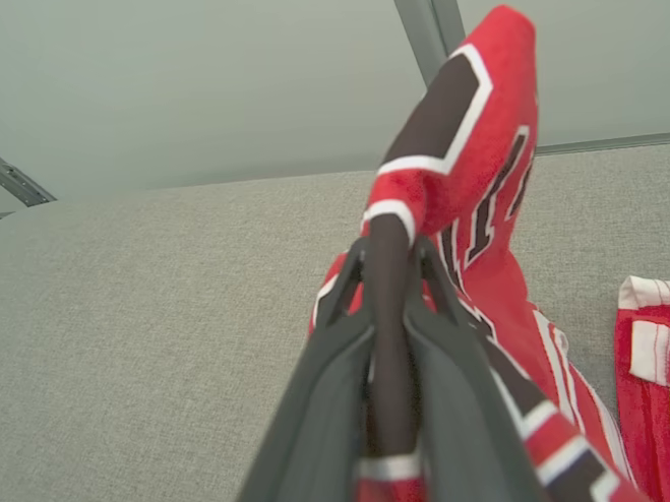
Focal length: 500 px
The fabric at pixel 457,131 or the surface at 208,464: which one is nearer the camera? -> the fabric at pixel 457,131
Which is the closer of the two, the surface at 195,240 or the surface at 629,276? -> the surface at 629,276
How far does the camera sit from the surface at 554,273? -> about 0.290 meters
